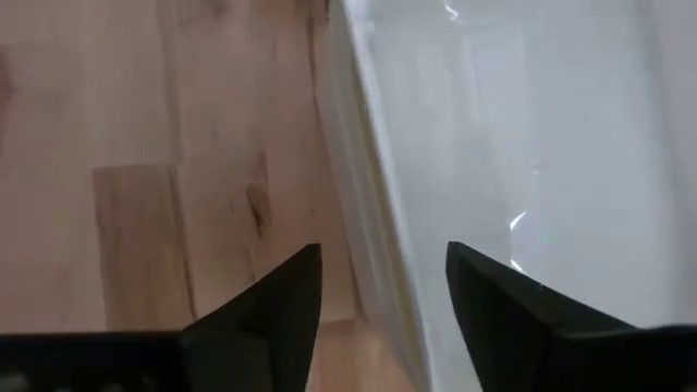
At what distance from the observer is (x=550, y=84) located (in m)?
0.261

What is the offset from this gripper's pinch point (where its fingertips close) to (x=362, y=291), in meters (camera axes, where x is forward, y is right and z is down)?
(0.112, -0.006, 0.041)

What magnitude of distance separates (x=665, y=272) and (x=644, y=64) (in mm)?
174

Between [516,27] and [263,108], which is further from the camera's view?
[516,27]

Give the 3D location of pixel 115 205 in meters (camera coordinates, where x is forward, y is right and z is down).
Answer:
(0.186, -0.127, 0.005)

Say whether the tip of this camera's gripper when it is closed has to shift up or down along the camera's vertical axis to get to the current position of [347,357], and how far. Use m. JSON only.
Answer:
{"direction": "down", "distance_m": 0.082}

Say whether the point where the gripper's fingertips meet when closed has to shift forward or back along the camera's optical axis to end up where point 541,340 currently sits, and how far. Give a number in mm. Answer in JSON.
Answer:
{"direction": "back", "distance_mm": 48}

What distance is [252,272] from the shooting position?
204 millimetres

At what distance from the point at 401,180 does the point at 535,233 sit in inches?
4.36

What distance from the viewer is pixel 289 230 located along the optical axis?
8.29 inches

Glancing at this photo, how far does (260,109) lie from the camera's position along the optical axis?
20.8 cm

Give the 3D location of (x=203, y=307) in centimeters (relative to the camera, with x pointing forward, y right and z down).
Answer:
(19.6, -8.5, 6.2)

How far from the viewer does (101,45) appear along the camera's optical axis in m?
0.186

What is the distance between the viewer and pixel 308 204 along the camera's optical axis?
0.703 feet

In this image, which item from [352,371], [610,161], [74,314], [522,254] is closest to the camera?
[74,314]

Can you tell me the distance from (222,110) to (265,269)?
9.5 cm

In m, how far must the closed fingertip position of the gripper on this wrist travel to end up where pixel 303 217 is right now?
0.112

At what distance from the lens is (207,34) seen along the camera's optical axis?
0.658 ft

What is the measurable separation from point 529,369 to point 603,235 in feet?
0.863

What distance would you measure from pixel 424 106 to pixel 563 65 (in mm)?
124

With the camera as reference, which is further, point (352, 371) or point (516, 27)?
point (516, 27)

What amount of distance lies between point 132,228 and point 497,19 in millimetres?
268

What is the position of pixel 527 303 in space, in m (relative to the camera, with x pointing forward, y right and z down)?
(0.067, 0.033, 0.020)

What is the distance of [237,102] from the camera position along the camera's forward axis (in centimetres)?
20.4

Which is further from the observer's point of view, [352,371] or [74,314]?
[352,371]

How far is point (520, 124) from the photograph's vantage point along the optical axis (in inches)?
9.93

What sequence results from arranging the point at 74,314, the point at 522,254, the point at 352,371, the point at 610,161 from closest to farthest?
the point at 74,314, the point at 352,371, the point at 522,254, the point at 610,161
